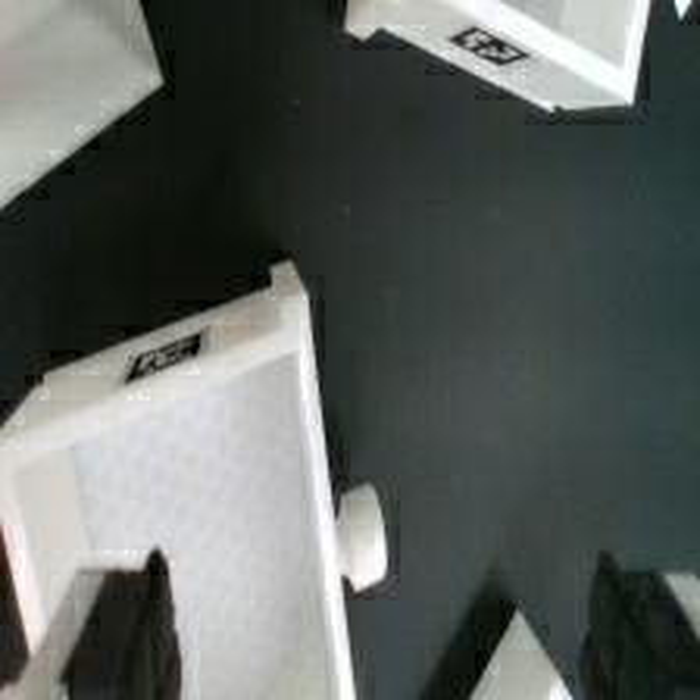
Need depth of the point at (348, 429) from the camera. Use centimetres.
19.1 cm.
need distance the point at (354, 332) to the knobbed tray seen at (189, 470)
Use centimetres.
6.6 cm.
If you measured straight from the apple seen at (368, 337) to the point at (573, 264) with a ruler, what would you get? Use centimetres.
Not in the image.
